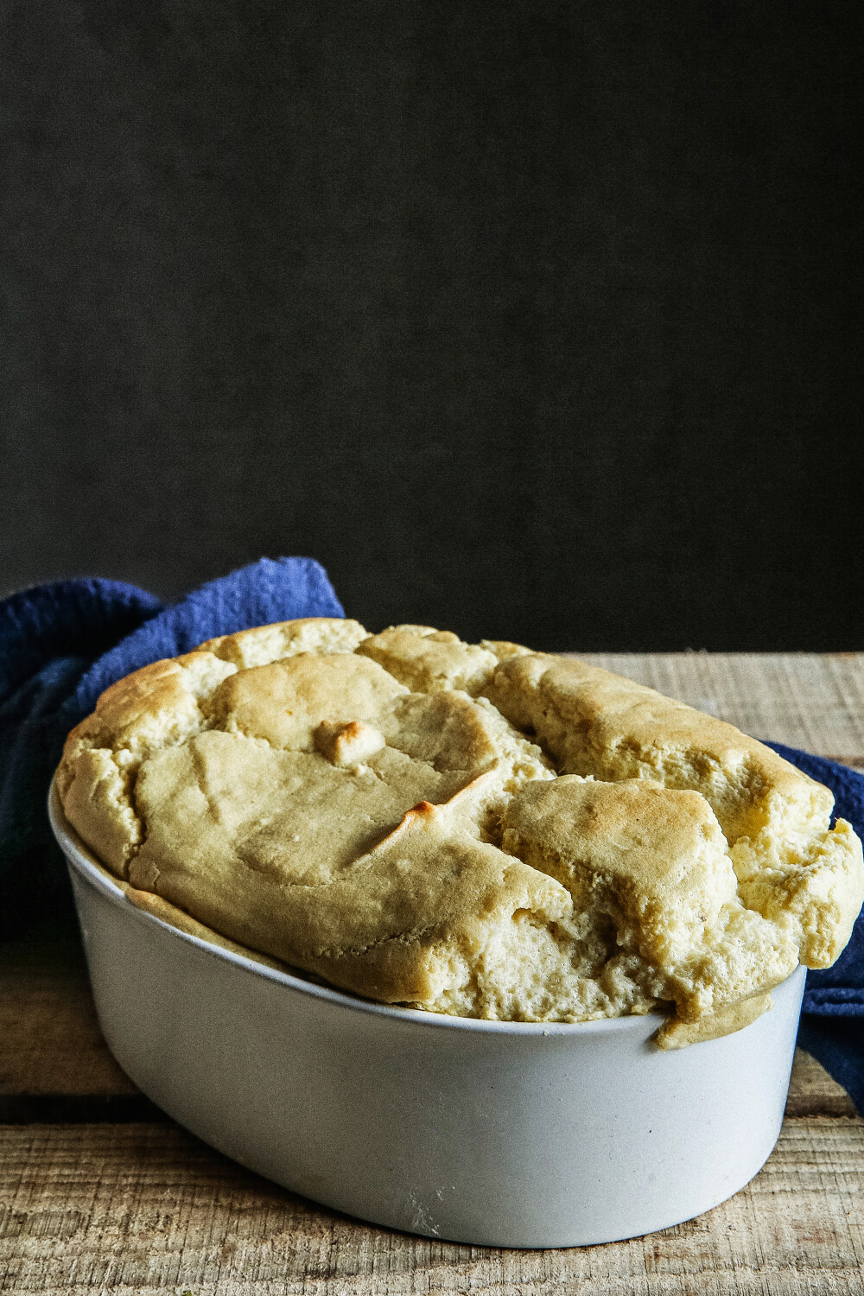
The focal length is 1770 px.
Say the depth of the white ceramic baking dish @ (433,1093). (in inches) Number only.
20.7
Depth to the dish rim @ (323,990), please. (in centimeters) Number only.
52.1
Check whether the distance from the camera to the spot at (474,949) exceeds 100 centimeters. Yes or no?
No.
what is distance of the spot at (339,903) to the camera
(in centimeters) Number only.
53.1
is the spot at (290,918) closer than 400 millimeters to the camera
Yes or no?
No.
